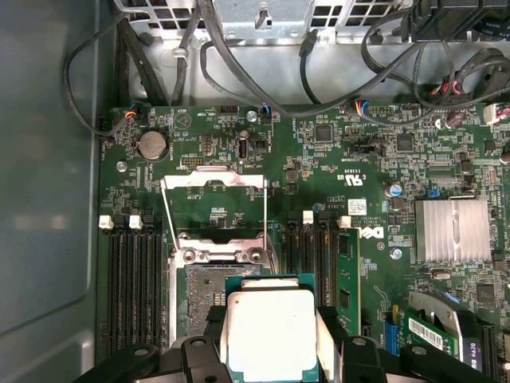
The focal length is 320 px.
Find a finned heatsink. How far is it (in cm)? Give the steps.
Location: (450, 230)
Edge pixels: (416, 232), (489, 229)
Size in the image = √((489 − 416)² + (232 − 229)²) = 73 px
Actual size ≈ 4.6 cm
Distance = focal length × actual size ÷ size in the image = 320 × 4.6 ÷ 73 = 20.2 cm
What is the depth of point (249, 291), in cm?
13.8
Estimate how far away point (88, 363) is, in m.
0.216
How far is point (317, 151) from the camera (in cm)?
22.7
